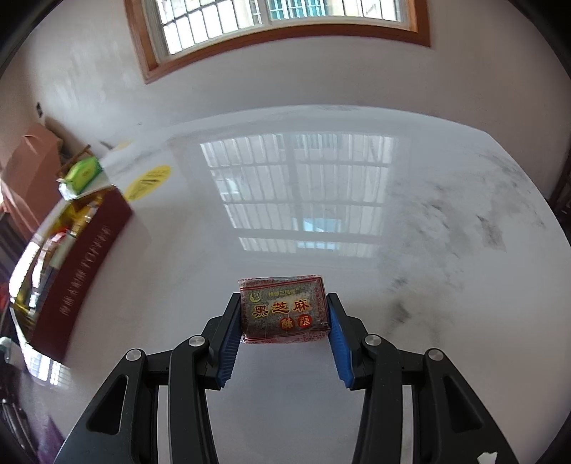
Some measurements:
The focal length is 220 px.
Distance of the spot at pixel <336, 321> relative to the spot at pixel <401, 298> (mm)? I get 65 mm.
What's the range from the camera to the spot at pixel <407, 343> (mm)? It's 108 mm away.
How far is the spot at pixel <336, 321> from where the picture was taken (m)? 0.092 m.
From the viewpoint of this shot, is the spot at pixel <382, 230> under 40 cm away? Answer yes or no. Yes.
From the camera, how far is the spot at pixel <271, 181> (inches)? The depth is 9.3 in.
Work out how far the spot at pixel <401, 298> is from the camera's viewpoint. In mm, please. The spot at pixel <401, 298> sits about 128 mm away.
